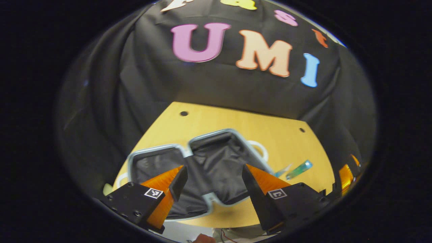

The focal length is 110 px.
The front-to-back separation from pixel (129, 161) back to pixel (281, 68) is 213 millimeters.
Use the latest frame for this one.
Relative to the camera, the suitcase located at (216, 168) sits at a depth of 351 millimeters.
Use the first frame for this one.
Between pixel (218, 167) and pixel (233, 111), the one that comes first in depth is pixel (218, 167).
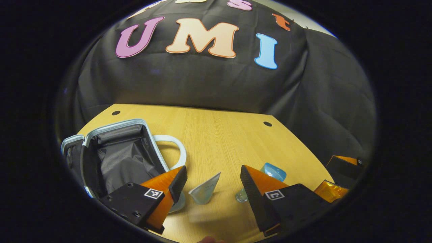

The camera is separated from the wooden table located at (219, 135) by 390 millimeters.
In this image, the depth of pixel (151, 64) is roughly 397 millimeters.
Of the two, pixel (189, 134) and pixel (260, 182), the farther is pixel (189, 134).
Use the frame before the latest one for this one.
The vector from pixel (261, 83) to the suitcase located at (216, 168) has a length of 568 millimeters.
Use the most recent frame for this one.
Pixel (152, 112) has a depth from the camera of 474 millimeters.
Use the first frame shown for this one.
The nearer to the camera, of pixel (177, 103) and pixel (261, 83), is pixel (261, 83).
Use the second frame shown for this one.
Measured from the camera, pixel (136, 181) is 157 millimeters away.
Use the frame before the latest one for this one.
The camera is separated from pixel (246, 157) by 400 millimeters.
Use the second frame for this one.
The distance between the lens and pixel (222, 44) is 396 millimeters.
